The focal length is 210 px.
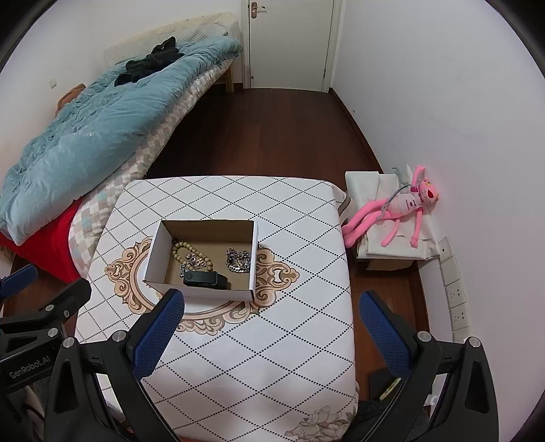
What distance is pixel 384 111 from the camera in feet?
3.112

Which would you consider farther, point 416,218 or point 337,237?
point 416,218

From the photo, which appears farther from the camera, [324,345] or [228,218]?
[228,218]

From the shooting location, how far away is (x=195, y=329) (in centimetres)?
30.8

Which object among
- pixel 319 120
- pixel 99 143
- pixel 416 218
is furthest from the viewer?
pixel 319 120

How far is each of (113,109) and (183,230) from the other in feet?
1.785

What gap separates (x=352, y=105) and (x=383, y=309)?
1.814 meters

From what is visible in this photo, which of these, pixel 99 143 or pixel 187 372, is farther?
pixel 99 143

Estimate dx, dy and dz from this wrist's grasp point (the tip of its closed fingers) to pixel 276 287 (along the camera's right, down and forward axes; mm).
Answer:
(8, 61, 225)

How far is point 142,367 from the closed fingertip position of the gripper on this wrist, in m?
0.090

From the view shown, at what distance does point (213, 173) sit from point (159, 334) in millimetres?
1164

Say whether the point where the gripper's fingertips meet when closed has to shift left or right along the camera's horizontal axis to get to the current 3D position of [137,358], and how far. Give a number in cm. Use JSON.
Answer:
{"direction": "left", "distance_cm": 5.2}

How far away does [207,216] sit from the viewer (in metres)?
0.432

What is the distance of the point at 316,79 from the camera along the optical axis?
69.63 inches

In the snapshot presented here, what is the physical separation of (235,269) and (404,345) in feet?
1.074

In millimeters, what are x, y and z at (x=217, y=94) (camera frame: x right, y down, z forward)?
(-565, -1439, 1814)

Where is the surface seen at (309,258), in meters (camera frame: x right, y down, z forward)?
(0.072, 0.051, 0.386)

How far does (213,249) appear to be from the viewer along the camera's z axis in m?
0.388

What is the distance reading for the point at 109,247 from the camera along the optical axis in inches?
14.95

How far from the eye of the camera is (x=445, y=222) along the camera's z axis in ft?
1.908

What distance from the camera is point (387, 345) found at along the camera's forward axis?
73mm

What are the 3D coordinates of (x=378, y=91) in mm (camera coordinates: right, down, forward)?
(663, -861, 960)

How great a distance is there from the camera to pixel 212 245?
15.45 inches

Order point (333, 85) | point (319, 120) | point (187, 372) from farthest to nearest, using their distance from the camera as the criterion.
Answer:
point (333, 85), point (319, 120), point (187, 372)

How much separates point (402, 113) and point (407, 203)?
1.670ft

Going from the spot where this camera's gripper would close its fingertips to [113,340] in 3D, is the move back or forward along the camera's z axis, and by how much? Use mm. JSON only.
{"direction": "back", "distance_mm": 72}

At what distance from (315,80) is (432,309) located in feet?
7.412
